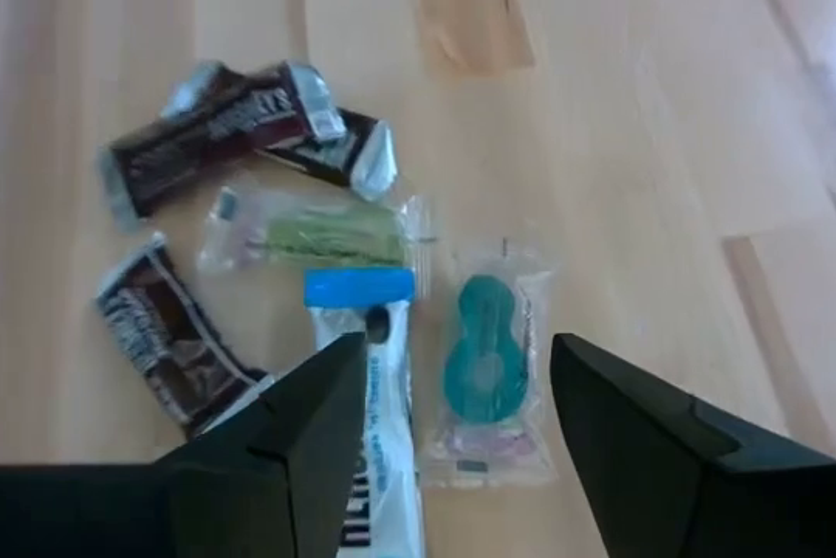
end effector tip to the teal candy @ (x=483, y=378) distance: 4.0 cm
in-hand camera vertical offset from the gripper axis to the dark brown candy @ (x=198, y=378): 2.5 cm down
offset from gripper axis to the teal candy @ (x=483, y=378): 0.7 cm right and 2.4 cm down
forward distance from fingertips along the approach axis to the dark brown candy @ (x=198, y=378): 3.2 cm
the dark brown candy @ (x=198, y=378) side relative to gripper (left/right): left
